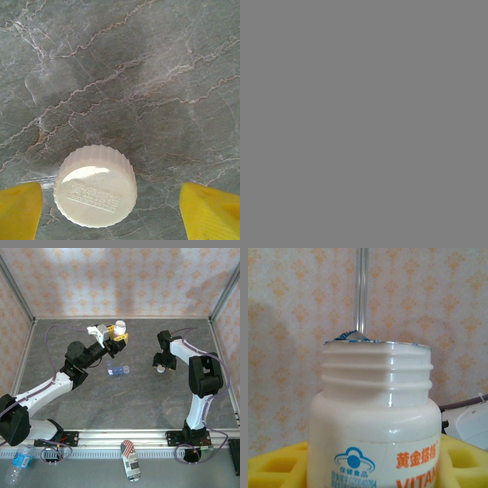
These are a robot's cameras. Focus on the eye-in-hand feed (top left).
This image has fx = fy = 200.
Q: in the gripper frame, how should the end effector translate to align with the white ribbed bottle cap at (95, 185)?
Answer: Aiming the tool tip at the white ribbed bottle cap at (95, 185) without moving forward requires 0.007 m to the left and 0.004 m up.
